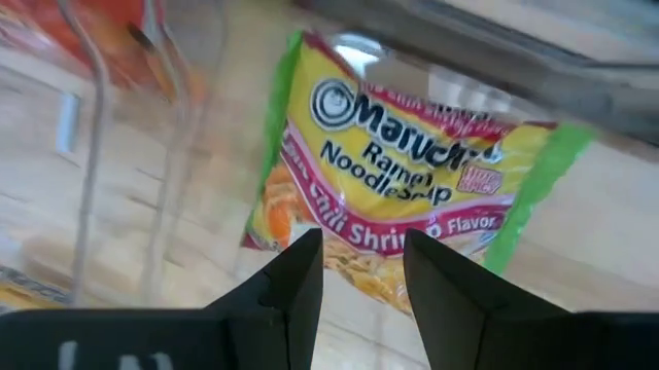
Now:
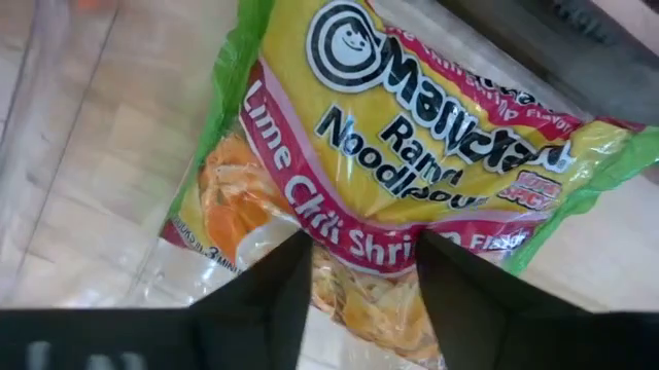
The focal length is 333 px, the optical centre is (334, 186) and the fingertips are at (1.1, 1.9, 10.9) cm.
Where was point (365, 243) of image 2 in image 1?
[365, 234]
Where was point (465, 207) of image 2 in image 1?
[439, 202]
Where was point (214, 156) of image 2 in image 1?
[269, 180]
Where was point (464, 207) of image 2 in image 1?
[438, 202]
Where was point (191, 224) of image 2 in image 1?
[258, 225]
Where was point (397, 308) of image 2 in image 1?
[392, 274]
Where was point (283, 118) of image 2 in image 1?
[300, 150]
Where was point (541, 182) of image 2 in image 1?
[484, 173]
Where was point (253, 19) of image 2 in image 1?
[282, 95]
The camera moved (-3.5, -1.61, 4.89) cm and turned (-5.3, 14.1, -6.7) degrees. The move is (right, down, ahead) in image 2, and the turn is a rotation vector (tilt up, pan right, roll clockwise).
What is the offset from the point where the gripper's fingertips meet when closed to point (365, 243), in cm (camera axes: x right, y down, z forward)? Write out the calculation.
Same point in image 1: (365, 234)
Lens distortion: small
Corrected for the turn = (365, 234) rotated by (5.3, -14.1, 6.7) degrees = (279, 202)
Shift in x = 279 - 365 = -86 px
Pixels from centre = 279 - 334 = -55 px
Depth = (focal length * move right - pixels from centre * move ahead) / shift = (333 * (-3.5) - (-55) * 4.89) / (-86) = (-1165.5 - (-268.95)) / (-86) = -896.55 / (-86) = 10.4 cm
Right of the camera = (x - centre x) * depth / focal length = (365 - 334) * 10.4 / 333 = 1.0 cm
Down from the camera = (y - centre y) * depth / focal length = (243 - 186) * 10.4 / 333 = 1.8 cm
From the fingertips = (right, down, depth) - fingertips = (1.0, 1.8, 10.4) - (1.1, 1.9, 10.9) = (-0.1, -0.1, -0.5) cm
Would the fingertips close on that exact spot? yes
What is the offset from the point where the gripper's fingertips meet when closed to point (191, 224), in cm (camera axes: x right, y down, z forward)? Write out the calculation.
Same point in image 1: (258, 225)
Lens distortion: small
Corrected for the turn = (258, 225) rotated by (5.3, -14.1, 6.7) degrees = (163, 181)
Shift in y = 181 - 224 = -43 px
Pixels from centre = 181 - 186 = -5 px
Depth = (focal length * move down - pixels from centre * move ahead) / shift = (333 * (-1.61) - (-5) * 4.89) / (-43) = (-536.13 - (-24.45)) / (-43) = -511.68 / (-43) = 11.9 cm
Right of the camera = (x - centre x) * depth / focal length = (191 - 334) * 11.9 / 333 = -5.1 cm
Down from the camera = (y - centre y) * depth / focal length = (224 - 186) * 11.9 / 333 = 1.4 cm
From the fingertips = (right, down, depth) - fingertips = (-5.1, 1.4, 11.9) - (1.1, 1.9, 10.9) = (-6.2, -0.5, 1.0) cm
Would the fingertips close on that exact spot? no
